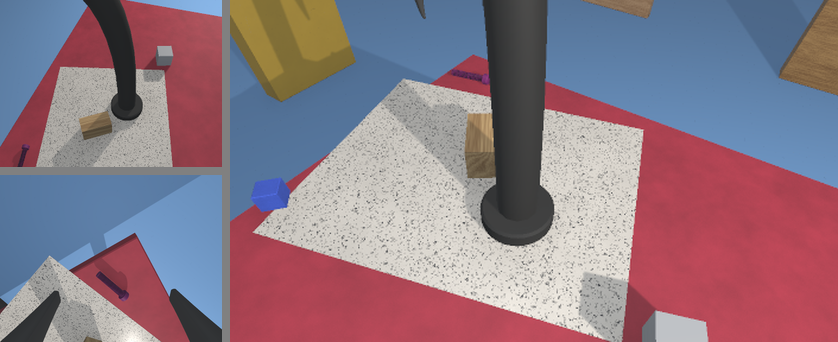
Prompt: Camera distance of the bolt at pixel (113, 286)?
A) 9 inches B) 16 inches C) 28 inches
Response: A)

Prompt: Camera distance of the spot at pixel (204, 256)?
A) 19 inches B) 34 inches
Response: B)

Prompt: Camera distance of the spot at pixel (217, 220)?
A) 31 inches B) 51 inches C) 85 inches
Response: A)

